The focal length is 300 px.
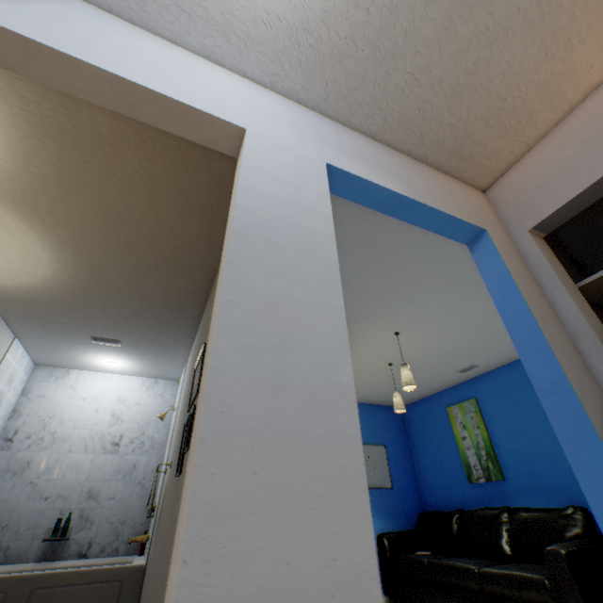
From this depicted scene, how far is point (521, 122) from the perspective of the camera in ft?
4.82

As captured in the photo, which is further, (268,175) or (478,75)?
(478,75)

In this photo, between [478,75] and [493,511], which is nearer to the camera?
[478,75]

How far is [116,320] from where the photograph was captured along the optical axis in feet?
9.35

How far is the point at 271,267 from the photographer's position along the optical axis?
766 millimetres

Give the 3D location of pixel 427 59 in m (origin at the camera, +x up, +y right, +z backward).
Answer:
(1.00, 0.52, -1.25)

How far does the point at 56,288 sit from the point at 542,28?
332 centimetres

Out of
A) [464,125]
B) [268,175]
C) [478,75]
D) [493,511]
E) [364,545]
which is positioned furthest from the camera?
[493,511]

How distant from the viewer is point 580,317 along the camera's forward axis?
1228 mm

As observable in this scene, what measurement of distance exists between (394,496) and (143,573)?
11.5 feet

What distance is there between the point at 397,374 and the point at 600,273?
10.1ft

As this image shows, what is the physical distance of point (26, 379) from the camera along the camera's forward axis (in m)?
3.48

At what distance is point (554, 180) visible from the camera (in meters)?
1.44

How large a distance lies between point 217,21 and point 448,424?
519 centimetres

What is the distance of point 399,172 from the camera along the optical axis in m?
1.44

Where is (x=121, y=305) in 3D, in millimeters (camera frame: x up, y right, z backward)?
(-37, -1585, -2648)

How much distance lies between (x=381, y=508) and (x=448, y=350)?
2641 millimetres

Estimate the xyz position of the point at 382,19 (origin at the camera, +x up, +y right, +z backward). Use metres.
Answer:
(1.07, 0.31, -1.14)

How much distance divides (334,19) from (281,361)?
1306mm

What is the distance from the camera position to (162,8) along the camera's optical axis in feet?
3.62

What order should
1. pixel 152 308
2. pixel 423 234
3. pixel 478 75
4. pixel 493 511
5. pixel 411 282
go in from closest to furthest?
1. pixel 478 75
2. pixel 423 234
3. pixel 411 282
4. pixel 152 308
5. pixel 493 511

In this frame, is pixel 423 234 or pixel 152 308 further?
pixel 152 308

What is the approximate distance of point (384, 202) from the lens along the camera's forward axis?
1.35 meters
